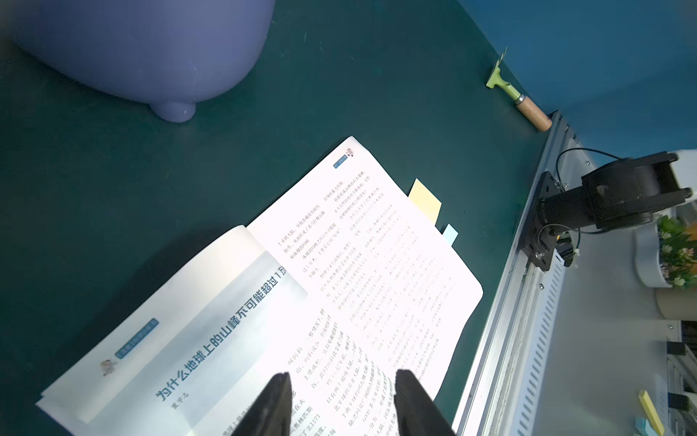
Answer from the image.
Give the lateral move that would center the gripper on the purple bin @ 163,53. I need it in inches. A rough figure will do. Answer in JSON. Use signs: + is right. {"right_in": -4}
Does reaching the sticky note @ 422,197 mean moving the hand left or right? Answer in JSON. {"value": "right"}
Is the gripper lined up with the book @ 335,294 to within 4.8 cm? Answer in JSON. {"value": false}
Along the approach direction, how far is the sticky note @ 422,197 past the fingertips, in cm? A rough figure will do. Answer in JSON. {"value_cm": 24}
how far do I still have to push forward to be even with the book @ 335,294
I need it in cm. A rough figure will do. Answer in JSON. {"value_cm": 12}
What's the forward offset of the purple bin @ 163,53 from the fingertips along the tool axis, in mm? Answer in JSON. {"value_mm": 118}
